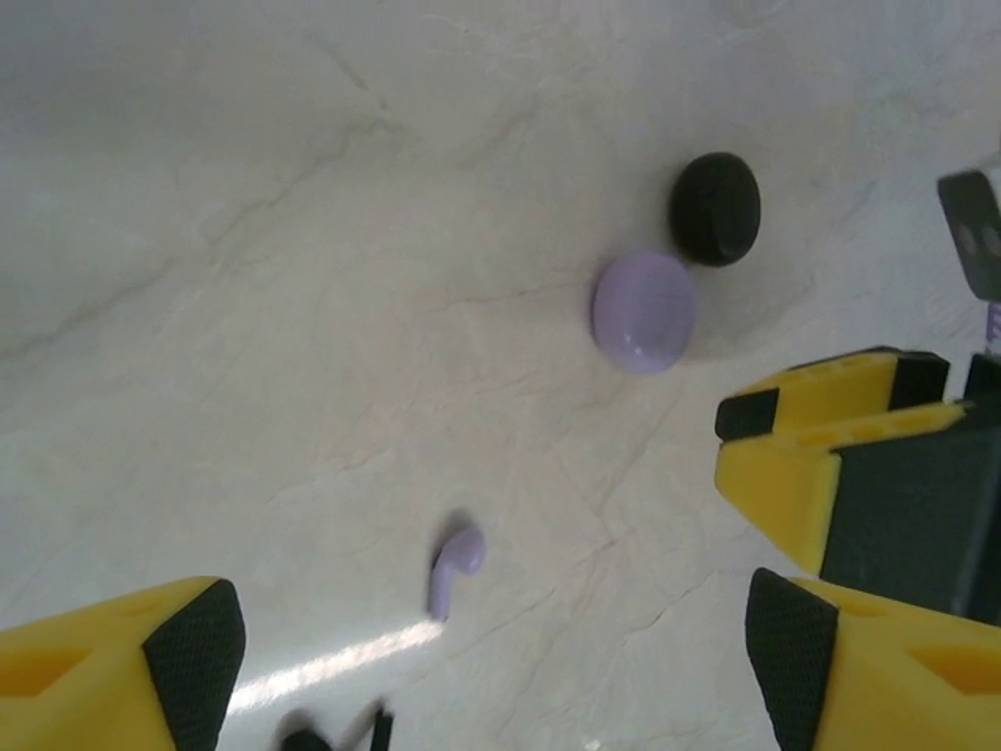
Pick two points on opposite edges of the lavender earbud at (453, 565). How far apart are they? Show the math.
Actual span: about 3.1 cm
Edges: (428, 605), (478, 529)
Span in pixels = sqrt((478 - 428)^2 + (605 - 529)^2) = 91 px
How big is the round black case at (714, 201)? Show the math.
Actual span: about 4.8 cm
Edges: (714, 152), (714, 266)
Span in pixels = 266 - 152 = 114 px
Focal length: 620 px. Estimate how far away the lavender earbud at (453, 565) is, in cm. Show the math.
Distance = focal length * actual span / span in pixels = 620 * 3.1 / 91 = 21.1 cm
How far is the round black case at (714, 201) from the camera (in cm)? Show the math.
Distance = focal length * actual span / span in pixels = 620 * 4.8 / 114 = 26.1 cm
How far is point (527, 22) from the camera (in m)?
0.215
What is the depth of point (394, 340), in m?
0.194
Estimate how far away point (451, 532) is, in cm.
21.2
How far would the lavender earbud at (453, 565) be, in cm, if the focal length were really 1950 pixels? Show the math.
Distance = focal length * actual span / span in pixels = 1950 * 3.1 / 91 = 66.4 cm
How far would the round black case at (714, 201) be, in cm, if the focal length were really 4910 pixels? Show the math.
Distance = focal length * actual span / span in pixels = 4910 * 4.8 / 114 = 206.7 cm
